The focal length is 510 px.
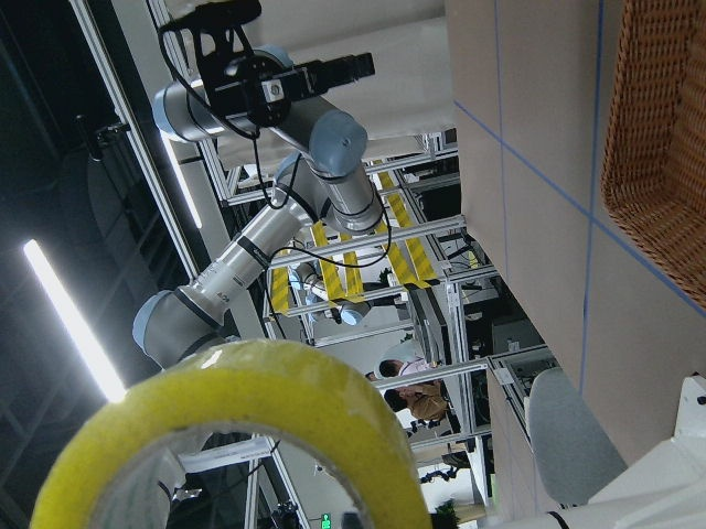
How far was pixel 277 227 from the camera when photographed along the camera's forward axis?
985 millimetres

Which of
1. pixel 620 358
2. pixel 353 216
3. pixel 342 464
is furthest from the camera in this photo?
pixel 353 216

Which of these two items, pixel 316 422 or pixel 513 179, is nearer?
pixel 316 422

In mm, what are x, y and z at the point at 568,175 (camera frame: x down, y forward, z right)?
(-132, 771, 327)

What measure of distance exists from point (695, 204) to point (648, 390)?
30.0 cm

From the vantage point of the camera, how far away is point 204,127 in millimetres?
618

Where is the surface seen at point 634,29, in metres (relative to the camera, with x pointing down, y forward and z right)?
(-0.207, 0.449, 0.250)

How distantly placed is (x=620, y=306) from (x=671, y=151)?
0.872ft

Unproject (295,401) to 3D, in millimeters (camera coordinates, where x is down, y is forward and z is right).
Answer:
(33, 120, -14)

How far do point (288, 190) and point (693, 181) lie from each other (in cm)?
64.9

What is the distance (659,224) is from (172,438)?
0.537 meters

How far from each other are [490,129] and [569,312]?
1.476 ft

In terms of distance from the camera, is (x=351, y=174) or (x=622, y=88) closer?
(x=622, y=88)

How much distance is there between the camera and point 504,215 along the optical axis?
1.145 m

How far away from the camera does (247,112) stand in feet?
1.726

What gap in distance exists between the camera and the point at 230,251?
0.985 m

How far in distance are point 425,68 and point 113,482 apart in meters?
1.584

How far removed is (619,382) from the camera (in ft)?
2.494

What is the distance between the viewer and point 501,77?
971 millimetres

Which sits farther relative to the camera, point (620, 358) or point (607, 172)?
point (620, 358)

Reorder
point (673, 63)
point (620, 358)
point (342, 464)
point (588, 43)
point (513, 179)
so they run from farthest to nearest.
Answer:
point (513, 179) > point (620, 358) > point (588, 43) > point (673, 63) > point (342, 464)

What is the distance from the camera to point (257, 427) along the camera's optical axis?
118 millimetres

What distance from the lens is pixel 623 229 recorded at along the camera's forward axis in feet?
1.792
